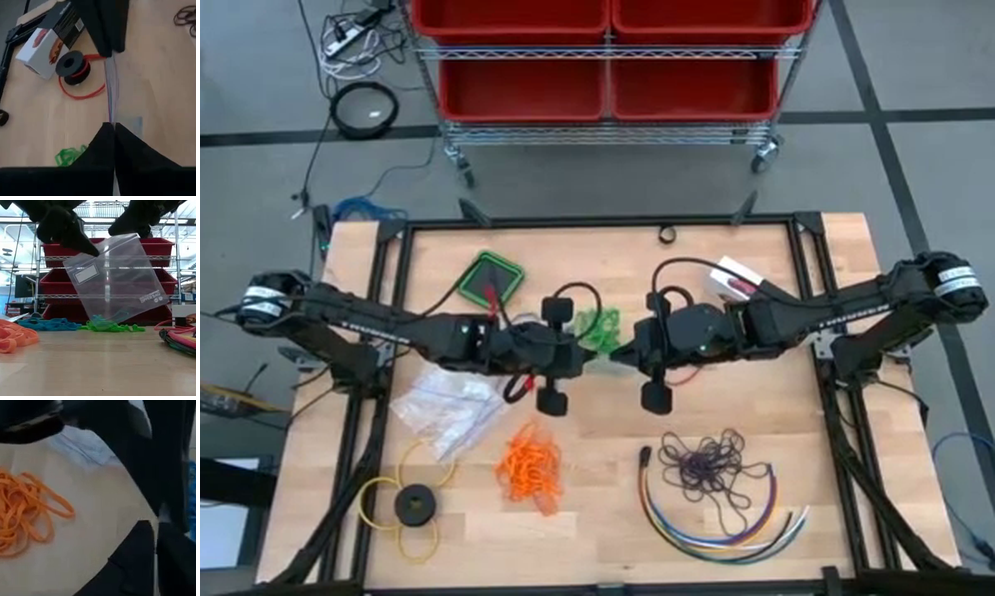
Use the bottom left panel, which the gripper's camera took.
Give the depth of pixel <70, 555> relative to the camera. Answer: around 32.6 cm
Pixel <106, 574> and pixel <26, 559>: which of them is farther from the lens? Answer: pixel <26, 559>
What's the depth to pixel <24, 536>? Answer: around 34.0 cm
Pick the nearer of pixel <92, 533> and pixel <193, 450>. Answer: pixel <92, 533>
